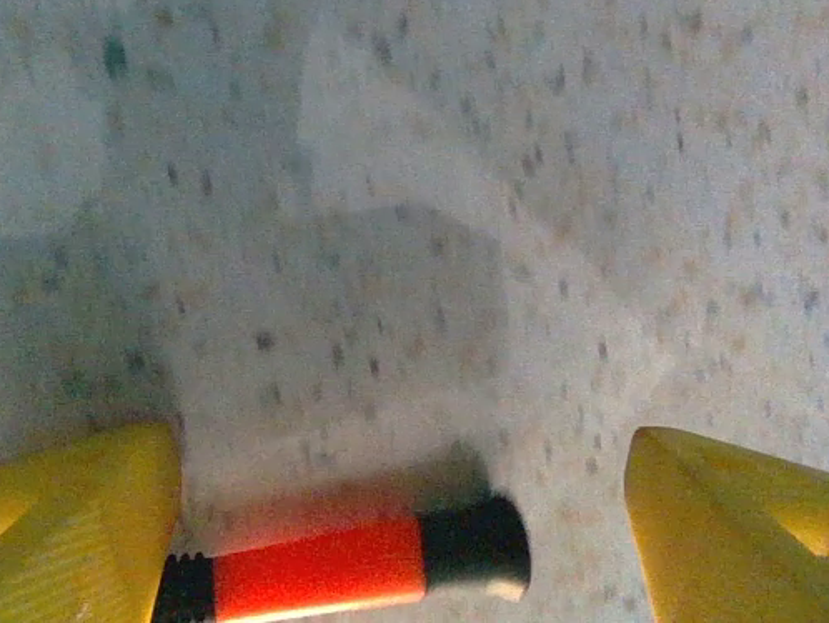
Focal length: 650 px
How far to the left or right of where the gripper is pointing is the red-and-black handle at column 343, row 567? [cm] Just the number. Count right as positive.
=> -0.8
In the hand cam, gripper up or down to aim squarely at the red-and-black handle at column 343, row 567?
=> down
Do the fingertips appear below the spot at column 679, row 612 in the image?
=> no
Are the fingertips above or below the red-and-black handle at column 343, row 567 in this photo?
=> above
